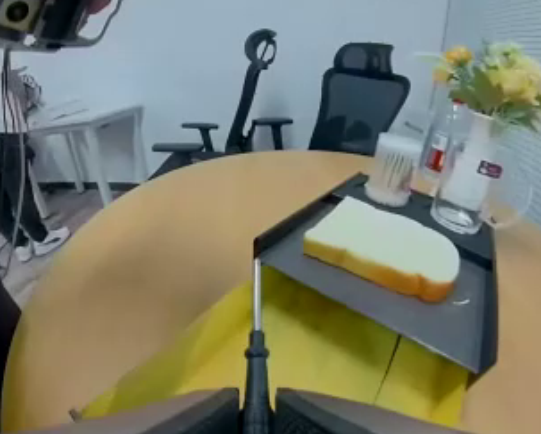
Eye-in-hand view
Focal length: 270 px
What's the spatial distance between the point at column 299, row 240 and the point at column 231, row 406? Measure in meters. 0.183 m
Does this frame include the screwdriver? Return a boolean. True
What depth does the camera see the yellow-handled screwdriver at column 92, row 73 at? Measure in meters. No yellow-handled screwdriver in this image
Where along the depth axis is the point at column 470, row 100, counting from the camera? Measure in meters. 0.339 m
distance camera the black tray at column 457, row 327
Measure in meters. 0.171 m
